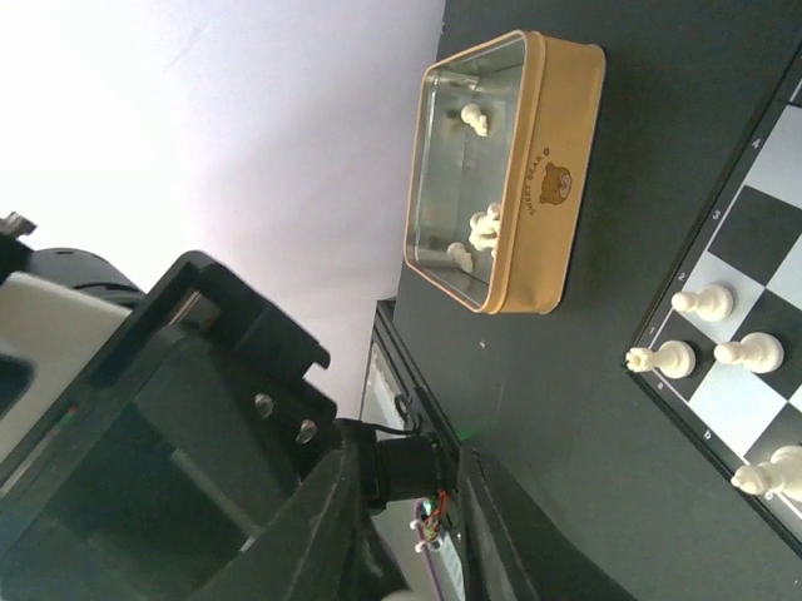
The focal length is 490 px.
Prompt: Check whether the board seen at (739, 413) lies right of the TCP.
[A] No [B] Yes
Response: [B] Yes

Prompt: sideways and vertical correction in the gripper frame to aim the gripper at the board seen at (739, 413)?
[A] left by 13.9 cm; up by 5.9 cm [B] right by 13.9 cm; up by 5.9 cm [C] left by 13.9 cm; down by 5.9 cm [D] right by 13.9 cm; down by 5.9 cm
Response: [D] right by 13.9 cm; down by 5.9 cm

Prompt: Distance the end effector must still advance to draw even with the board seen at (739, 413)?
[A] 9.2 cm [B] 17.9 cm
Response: [A] 9.2 cm

